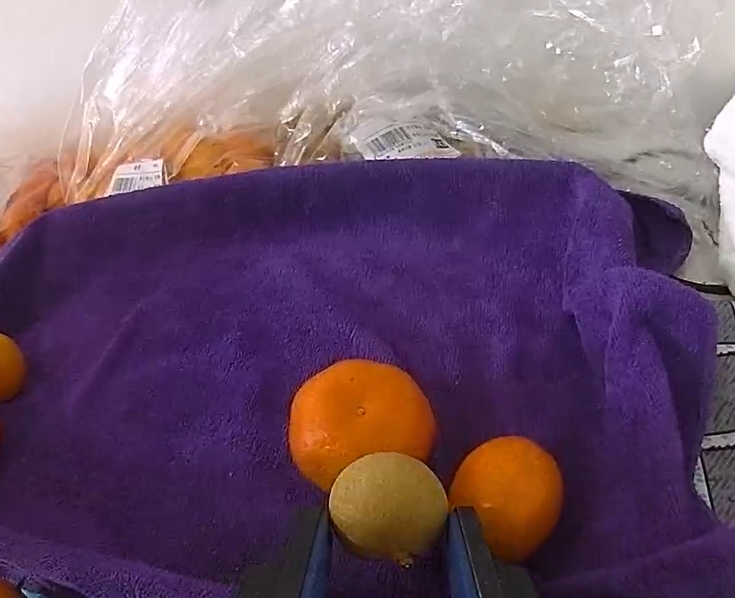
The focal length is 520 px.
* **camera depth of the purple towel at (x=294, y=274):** 24 centimetres.
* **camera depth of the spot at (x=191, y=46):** 32 centimetres.
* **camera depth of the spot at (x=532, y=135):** 26 centimetres.
